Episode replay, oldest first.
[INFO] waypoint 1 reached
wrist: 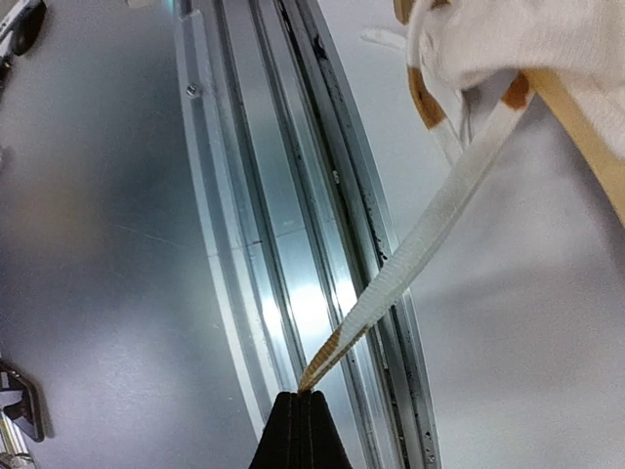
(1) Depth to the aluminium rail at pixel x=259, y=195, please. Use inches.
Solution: approximately 8.1 inches
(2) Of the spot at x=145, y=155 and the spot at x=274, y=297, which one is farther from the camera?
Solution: the spot at x=145, y=155
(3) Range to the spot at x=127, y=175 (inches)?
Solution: approximately 9.5 inches
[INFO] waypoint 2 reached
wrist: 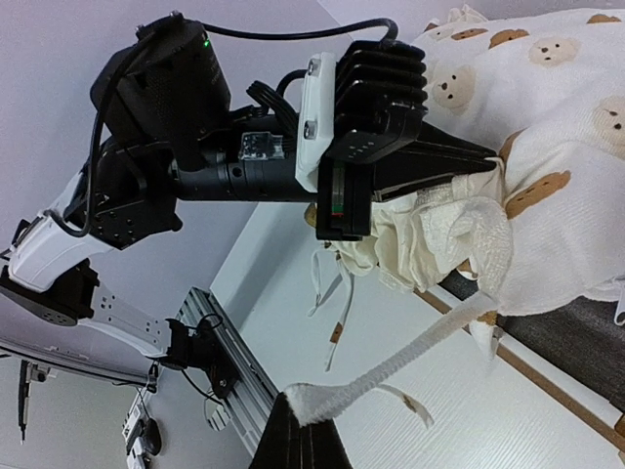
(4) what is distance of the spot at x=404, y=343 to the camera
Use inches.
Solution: approximately 16.1 inches
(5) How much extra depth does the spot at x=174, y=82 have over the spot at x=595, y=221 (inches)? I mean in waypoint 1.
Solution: approximately 3.2 inches
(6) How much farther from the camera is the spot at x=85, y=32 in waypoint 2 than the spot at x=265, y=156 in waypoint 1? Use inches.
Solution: 9.4 inches
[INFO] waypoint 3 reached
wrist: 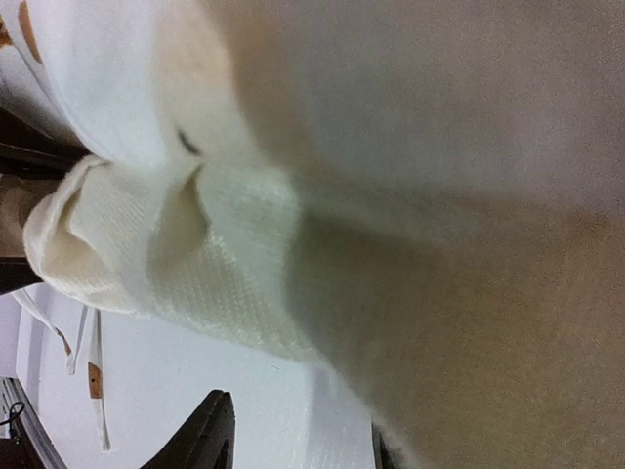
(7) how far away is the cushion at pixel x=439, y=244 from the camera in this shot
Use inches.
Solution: approximately 4.6 inches
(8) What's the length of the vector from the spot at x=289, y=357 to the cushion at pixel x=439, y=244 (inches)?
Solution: approximately 3.3 inches
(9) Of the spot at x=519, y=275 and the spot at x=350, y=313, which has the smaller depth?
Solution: the spot at x=519, y=275
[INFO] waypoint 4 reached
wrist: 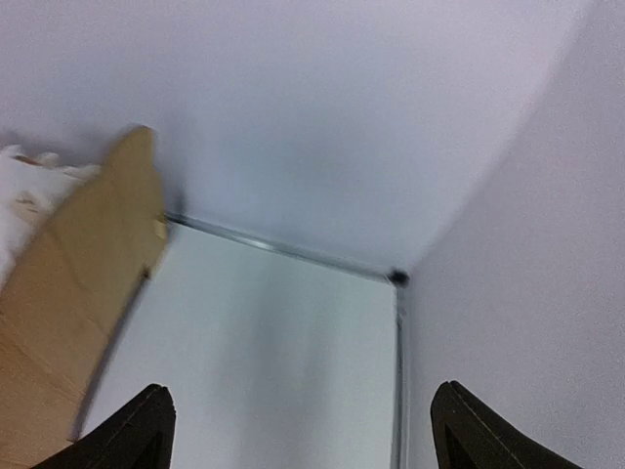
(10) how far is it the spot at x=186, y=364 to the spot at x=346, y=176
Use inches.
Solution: approximately 13.7 inches
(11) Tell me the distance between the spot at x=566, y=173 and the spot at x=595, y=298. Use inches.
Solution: approximately 5.7 inches
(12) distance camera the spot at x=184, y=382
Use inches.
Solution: approximately 15.5 inches
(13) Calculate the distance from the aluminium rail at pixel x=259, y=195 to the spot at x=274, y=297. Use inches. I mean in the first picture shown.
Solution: approximately 2.5 inches
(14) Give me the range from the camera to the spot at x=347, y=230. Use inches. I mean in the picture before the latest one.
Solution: approximately 5.2 inches
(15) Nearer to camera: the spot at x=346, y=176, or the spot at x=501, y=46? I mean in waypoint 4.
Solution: the spot at x=501, y=46
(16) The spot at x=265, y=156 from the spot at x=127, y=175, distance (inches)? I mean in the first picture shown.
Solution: approximately 4.9 inches
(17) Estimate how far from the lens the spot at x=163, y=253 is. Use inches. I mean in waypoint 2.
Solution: approximately 28.0 inches
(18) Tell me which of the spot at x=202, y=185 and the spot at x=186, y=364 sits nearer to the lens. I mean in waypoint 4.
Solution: the spot at x=186, y=364
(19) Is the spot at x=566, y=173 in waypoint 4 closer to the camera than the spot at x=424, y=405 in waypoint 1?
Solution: nope
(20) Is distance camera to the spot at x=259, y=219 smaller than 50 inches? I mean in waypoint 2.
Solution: yep
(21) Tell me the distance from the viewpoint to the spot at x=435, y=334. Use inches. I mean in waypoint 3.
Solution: approximately 4.4 inches
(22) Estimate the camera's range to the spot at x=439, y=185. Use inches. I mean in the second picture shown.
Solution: approximately 7.5 inches
